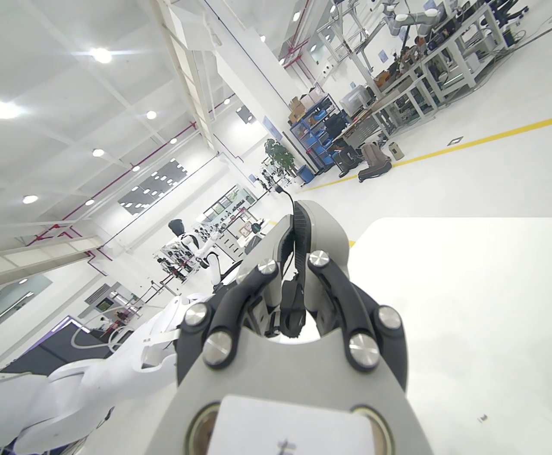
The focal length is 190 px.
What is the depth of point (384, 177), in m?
2.73
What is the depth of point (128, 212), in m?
6.70
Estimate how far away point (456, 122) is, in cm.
250.8
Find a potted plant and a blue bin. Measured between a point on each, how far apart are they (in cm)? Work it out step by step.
Potted plant: pixel (274, 149), depth ≈ 578.1 cm
Blue bin: pixel (303, 171), depth ≈ 560.9 cm
Gap across the image ≈ 111.0 cm
Depth gap = 578.1 - 560.9 = 17.2 cm
Total distance = sqrt(gap across the image^2 + depth gap^2) = sqrt(111.0^2 + 17.2^2) = 112.3 cm
